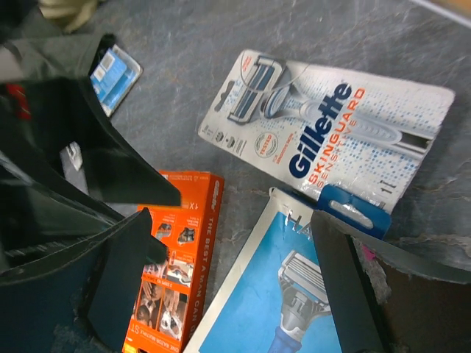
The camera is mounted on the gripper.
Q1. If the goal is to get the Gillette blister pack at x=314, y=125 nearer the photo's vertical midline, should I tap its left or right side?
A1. Right

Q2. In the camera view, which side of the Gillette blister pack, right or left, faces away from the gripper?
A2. Right

